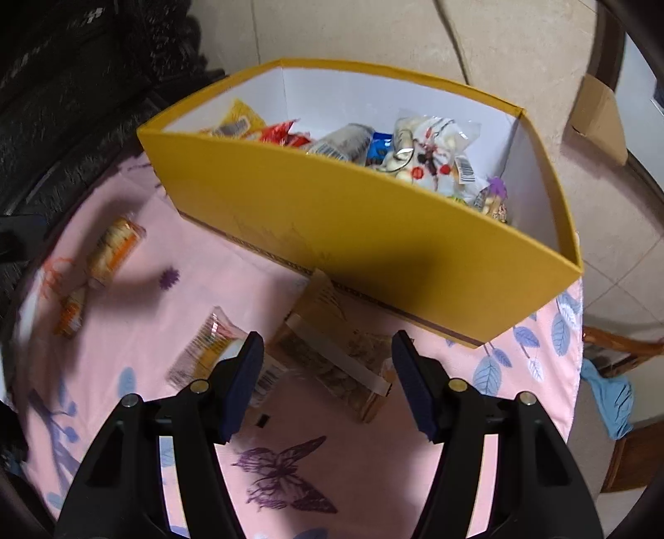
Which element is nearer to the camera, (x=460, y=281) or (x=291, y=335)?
(x=460, y=281)

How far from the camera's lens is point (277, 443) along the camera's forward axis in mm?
143

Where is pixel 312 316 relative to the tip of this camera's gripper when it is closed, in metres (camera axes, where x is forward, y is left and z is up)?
(0.032, 0.012, 0.007)

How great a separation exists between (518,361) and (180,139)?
12.05 inches

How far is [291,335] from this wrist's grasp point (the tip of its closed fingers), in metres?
0.04

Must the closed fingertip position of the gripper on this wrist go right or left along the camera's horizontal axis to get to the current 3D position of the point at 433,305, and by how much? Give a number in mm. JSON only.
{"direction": "right", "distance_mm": 64}

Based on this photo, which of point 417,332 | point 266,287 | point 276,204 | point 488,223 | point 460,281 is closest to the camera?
point 488,223

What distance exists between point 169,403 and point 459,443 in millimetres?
91

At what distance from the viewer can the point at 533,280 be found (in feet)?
0.29

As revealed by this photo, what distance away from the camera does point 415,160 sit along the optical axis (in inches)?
6.11

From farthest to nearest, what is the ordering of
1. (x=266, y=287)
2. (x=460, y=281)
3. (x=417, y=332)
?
(x=266, y=287), (x=417, y=332), (x=460, y=281)

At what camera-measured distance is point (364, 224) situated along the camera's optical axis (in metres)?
0.12

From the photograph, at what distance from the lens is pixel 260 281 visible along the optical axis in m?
0.21

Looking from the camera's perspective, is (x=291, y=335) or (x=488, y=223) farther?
(x=291, y=335)

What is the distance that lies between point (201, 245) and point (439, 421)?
0.806 ft

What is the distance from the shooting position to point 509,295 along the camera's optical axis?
0.11 m

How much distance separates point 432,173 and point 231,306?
0.595ft

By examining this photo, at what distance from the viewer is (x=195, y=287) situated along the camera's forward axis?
0.21 metres

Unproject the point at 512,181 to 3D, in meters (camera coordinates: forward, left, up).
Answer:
(0.199, -0.185, 0.092)

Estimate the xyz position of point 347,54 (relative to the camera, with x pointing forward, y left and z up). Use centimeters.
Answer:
(25.8, -2.5, 30.1)

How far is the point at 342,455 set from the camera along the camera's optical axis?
0.453 feet

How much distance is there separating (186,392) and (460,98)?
329 mm

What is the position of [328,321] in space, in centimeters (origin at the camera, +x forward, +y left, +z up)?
(15.6, 0.1, -3.1)

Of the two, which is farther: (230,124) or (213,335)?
(230,124)

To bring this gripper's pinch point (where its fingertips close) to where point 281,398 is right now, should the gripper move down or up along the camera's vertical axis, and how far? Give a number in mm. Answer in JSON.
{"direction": "down", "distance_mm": 52}

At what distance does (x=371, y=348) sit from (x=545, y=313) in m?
0.19

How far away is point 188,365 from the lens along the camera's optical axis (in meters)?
0.17
